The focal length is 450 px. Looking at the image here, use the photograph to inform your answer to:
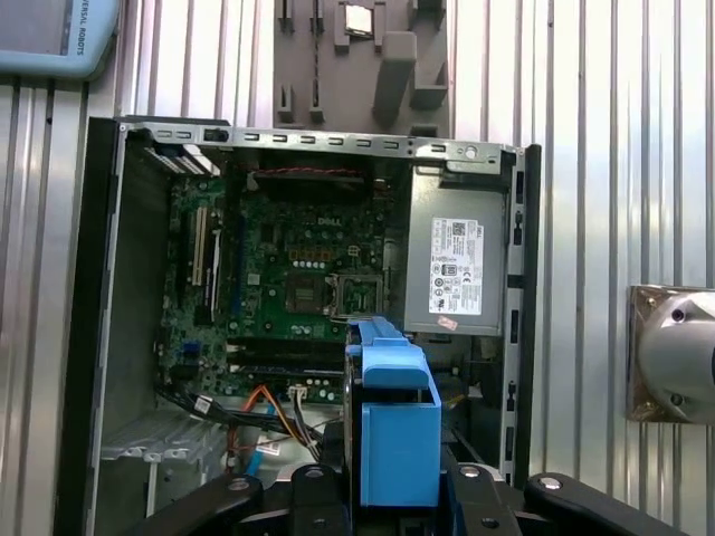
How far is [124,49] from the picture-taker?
0.529 meters

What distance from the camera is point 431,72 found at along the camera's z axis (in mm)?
522

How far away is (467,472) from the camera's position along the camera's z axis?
113mm

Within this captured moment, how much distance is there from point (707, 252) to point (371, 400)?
59.5 centimetres

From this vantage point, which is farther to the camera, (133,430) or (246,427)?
(246,427)

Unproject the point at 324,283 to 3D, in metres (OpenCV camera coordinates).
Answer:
(-0.034, 0.011, 0.498)

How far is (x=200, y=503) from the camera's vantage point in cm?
9.9

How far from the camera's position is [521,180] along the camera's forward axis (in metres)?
0.357

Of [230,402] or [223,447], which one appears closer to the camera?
[223,447]

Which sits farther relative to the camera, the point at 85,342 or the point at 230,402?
the point at 230,402

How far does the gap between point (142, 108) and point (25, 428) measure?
395mm

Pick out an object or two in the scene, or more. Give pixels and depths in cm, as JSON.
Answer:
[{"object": "blue bracket", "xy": [391, 429], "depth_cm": 11.3}]

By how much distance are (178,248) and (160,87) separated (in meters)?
0.200

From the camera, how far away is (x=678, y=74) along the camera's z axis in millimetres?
543

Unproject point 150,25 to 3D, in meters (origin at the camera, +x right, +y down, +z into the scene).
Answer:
(-0.248, -0.301, 0.531)

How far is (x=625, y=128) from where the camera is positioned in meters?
0.538

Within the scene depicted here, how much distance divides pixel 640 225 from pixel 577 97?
0.173 m

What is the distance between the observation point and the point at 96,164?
1.125 ft
